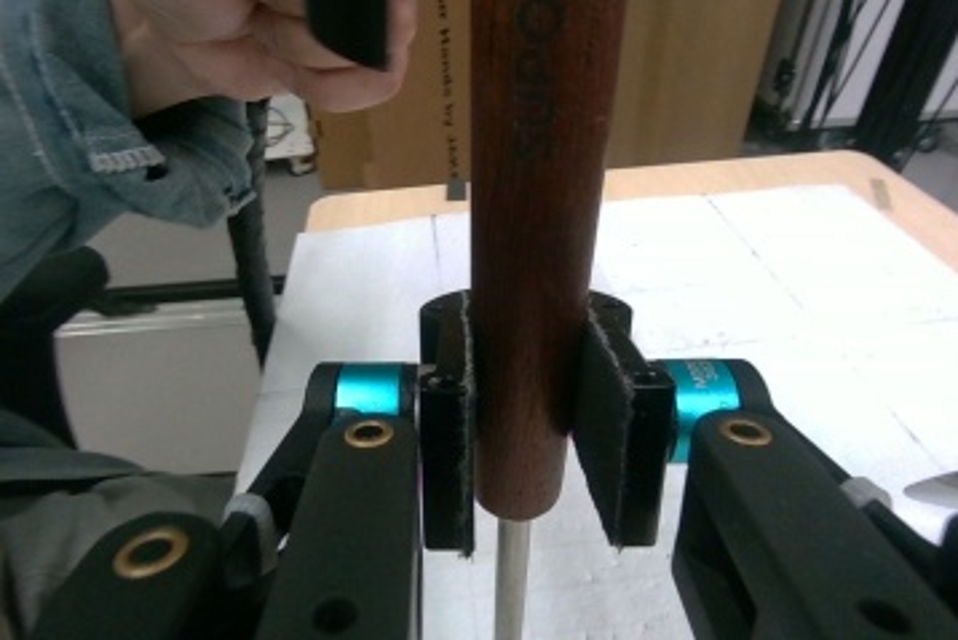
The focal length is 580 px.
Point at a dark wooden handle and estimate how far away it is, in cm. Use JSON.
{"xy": [544, 38], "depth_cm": 6.5}
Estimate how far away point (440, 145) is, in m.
1.577
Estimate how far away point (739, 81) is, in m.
1.799
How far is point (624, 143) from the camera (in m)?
1.849
